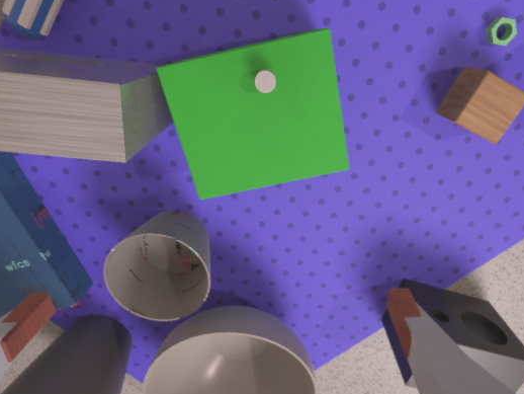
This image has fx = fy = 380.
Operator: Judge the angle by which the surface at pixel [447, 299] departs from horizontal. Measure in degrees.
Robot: approximately 90°
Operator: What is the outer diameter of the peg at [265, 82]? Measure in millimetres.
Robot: approximately 9 mm
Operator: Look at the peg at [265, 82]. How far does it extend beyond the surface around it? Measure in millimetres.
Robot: approximately 9 mm
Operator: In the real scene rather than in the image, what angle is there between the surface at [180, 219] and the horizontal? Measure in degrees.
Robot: approximately 80°
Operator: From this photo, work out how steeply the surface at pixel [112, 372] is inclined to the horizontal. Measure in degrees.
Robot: approximately 82°
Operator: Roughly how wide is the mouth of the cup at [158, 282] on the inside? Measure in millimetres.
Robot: approximately 59 mm
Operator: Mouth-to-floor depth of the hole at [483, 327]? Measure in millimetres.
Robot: approximately 6 mm
